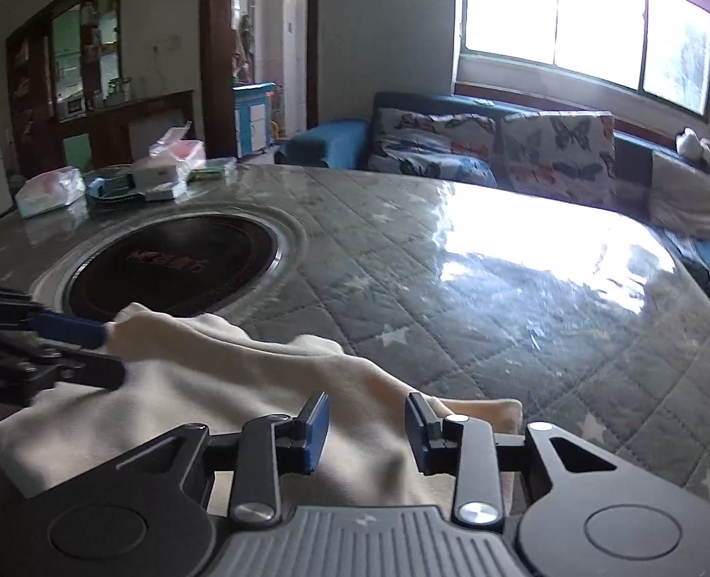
The estimated depth of point (447, 41) from the camera is 169 centimetres.
Point (285, 363) lies at roughly 20 centimetres from the camera.
Relative to the camera, point (322, 174) sits at a depth of 58 centimetres.
The distance from the camera to point (288, 159) comes out to 140 centimetres.
Seen from the camera, point (598, 149) lies at a depth of 150 centimetres.
Of point (492, 348) and point (239, 251), the one nearer the lens is point (492, 348).
